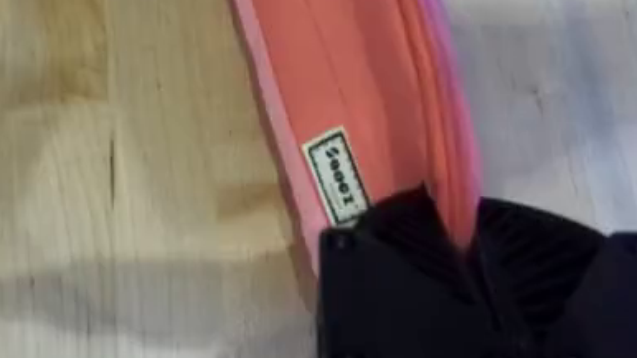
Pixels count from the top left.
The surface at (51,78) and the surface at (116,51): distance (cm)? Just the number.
3.2
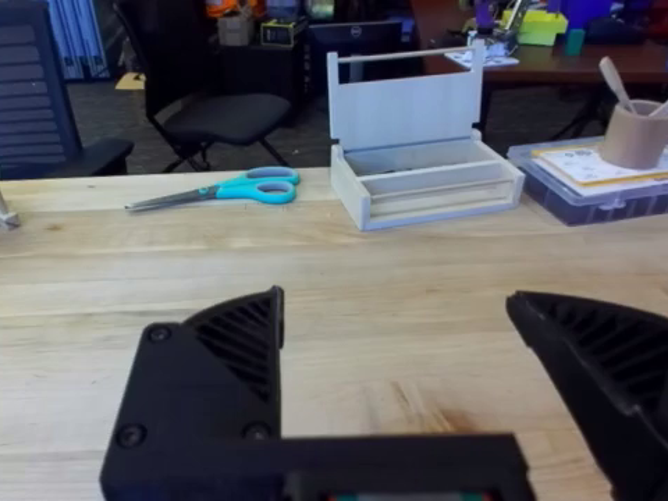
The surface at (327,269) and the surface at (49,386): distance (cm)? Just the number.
25.5
